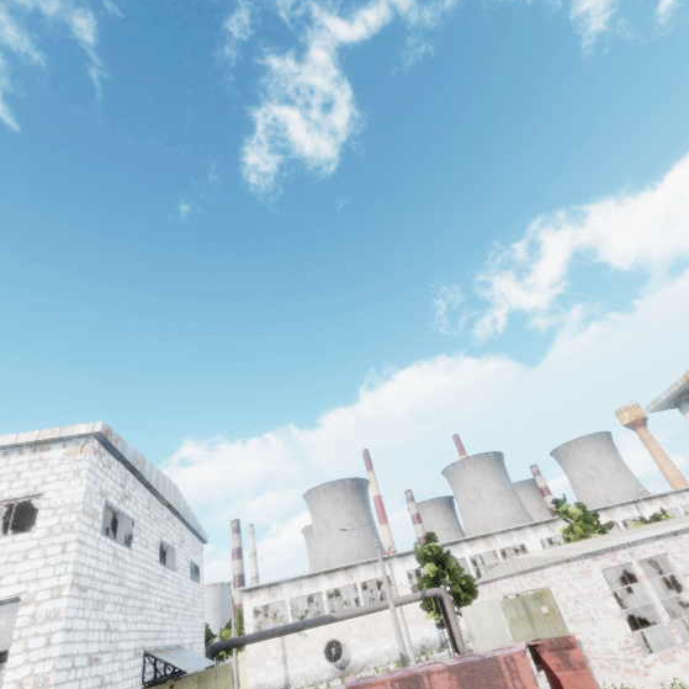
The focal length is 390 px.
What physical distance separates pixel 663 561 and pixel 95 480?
113ft

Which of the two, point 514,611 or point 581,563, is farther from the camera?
point 514,611

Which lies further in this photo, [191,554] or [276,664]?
[276,664]

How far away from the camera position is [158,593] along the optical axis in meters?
16.6

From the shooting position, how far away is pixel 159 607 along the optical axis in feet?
54.4

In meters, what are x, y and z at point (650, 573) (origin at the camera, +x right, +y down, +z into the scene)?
(15.96, 12.05, 21.14)

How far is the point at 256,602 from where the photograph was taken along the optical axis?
4396 centimetres

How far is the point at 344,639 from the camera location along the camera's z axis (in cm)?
4291

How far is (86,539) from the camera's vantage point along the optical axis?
11.1 meters

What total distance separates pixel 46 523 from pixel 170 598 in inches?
404

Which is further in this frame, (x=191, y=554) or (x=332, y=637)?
(x=332, y=637)

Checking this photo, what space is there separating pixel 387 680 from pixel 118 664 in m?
8.33

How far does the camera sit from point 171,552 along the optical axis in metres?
19.8

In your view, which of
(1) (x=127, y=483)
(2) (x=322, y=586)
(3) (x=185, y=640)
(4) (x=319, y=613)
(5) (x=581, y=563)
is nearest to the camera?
(1) (x=127, y=483)

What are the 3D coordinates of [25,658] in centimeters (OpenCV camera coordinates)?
(-746, 735, 905)

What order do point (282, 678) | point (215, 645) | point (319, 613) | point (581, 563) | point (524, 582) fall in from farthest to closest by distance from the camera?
point (319, 613) > point (282, 678) > point (215, 645) > point (524, 582) > point (581, 563)

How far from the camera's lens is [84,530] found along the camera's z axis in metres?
11.0

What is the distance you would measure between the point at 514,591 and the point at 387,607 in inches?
374

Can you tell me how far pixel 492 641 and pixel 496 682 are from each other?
16.4 m

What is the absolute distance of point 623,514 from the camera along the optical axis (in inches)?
2134

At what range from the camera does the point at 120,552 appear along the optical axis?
13.2 meters

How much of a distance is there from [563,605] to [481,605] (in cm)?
684

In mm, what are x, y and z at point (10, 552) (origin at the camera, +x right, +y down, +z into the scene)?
(-8827, 5514, 10206)
